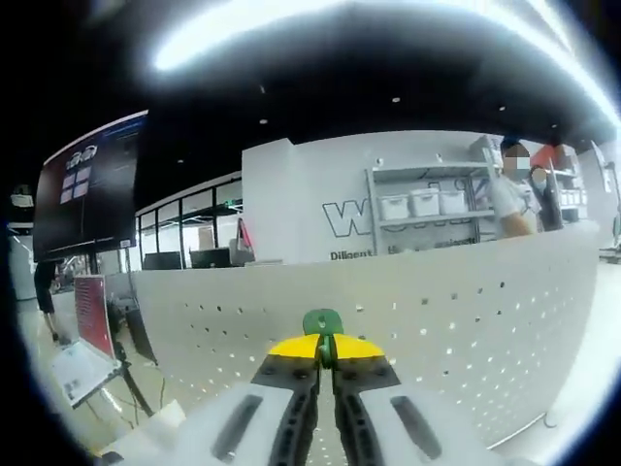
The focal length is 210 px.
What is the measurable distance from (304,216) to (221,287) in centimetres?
261.3

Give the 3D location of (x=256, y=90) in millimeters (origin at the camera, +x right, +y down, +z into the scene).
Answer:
(-749, -1650, 1767)

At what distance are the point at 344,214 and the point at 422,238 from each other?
1.06 m

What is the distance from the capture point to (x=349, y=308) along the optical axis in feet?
0.48

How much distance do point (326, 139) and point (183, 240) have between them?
3653mm

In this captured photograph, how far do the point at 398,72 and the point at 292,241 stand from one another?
7.896ft

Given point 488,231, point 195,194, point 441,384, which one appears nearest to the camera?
point 441,384

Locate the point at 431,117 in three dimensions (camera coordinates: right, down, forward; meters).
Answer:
(1.520, -1.706, 2.248)

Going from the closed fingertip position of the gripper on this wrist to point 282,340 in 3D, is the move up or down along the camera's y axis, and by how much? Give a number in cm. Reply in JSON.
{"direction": "down", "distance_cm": 3.0}

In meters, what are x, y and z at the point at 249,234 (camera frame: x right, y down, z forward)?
(-1.007, -0.056, 2.683)

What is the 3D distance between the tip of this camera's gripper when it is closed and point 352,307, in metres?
0.02

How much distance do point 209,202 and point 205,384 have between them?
13.911 feet

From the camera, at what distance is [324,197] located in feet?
8.87

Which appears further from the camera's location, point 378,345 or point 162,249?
point 162,249

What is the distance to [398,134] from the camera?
2490 millimetres

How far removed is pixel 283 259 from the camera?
8.553 ft

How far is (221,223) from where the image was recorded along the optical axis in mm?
3616

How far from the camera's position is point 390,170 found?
6.511 ft

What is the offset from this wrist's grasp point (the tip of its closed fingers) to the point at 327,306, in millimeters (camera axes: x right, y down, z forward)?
(-8, -5, 21)

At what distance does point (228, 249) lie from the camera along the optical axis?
307.4cm

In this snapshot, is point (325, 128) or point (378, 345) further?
point (325, 128)

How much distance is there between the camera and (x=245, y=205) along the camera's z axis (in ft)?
8.89

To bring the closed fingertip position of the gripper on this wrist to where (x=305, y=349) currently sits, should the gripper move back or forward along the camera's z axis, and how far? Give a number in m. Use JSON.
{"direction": "back", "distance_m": 0.043}

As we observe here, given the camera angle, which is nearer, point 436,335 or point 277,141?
point 436,335

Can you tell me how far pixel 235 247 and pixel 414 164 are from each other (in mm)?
2386

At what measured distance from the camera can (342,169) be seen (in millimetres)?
2660

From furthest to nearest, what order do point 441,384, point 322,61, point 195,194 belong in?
point 195,194
point 322,61
point 441,384
